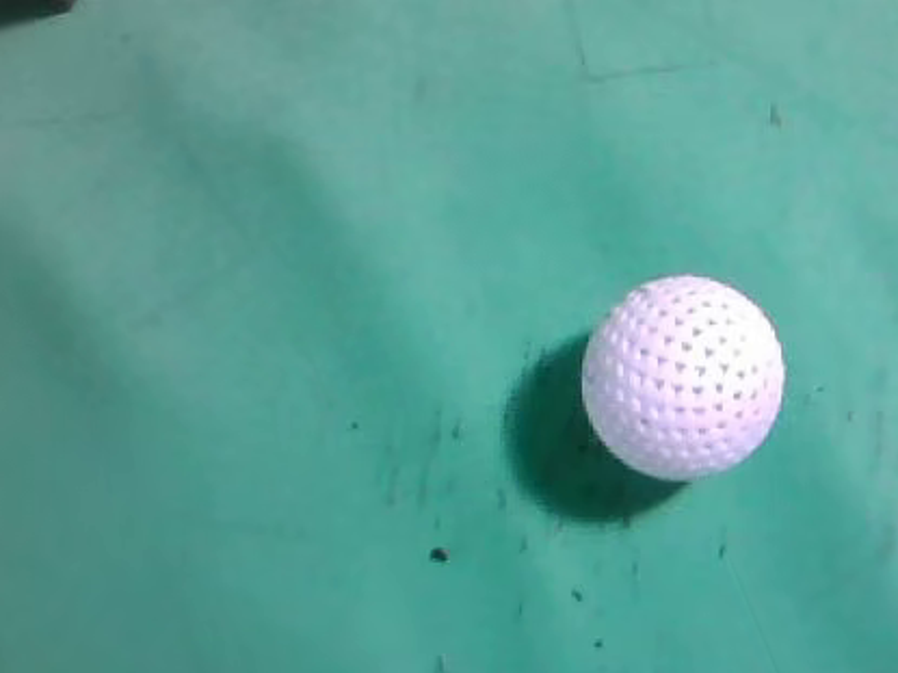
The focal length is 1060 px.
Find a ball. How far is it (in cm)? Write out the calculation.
Location: (687, 375)
Endpoints: (610, 452), (756, 307)
Apparent span = √((756 - 610)² + (452 - 307)²) = 206 px
Real span ≈ 4.1 cm
Distance from the camera = focal length · real span / apparent span = 1060 · 4.1 / 206 = 21.1 cm
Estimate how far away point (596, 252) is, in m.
0.238
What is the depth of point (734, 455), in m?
0.210
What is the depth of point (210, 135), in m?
0.238
